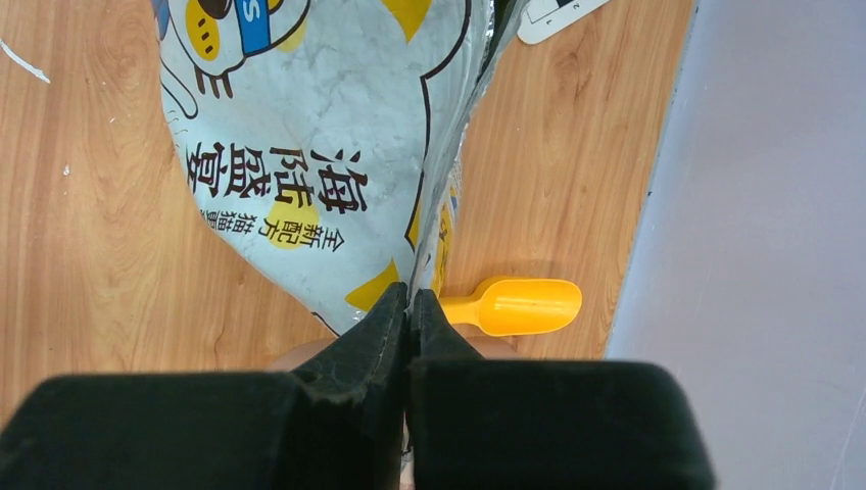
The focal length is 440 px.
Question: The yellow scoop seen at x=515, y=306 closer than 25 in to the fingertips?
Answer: Yep

